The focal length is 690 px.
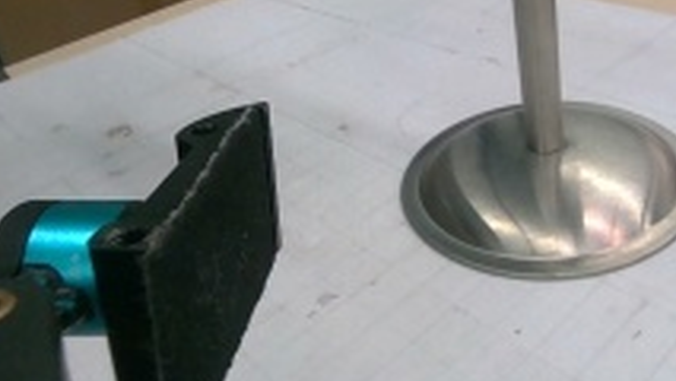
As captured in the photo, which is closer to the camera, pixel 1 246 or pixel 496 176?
pixel 1 246

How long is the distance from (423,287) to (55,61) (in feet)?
1.618

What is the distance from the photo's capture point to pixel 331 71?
1.619 feet

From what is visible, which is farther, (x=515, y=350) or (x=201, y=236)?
(x=515, y=350)

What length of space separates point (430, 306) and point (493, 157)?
95 millimetres

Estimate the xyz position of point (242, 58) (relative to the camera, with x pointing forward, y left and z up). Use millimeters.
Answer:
(547, 72, 104)

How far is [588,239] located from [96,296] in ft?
0.835

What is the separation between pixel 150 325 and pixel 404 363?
20.8 cm

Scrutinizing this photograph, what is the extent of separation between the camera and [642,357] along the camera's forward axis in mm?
242

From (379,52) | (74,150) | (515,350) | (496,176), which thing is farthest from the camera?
(379,52)

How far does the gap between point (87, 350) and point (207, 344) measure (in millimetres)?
251

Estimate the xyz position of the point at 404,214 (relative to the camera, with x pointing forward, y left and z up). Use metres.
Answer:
(0.340, -0.034, -0.011)

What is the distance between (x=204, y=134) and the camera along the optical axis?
0.090 meters

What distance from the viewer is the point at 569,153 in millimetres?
328

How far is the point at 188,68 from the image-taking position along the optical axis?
55.2cm

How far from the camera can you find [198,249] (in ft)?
0.257

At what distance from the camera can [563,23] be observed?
48.6 centimetres

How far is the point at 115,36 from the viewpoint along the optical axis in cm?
68.7

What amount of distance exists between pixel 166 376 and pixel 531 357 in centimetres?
20.7

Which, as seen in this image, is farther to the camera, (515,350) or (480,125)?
(480,125)

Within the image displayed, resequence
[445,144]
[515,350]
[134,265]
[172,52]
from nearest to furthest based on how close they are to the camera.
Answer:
1. [134,265]
2. [515,350]
3. [445,144]
4. [172,52]

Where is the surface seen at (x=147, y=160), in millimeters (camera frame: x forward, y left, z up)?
(441, 113, 20)

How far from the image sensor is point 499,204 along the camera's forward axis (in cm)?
31.7
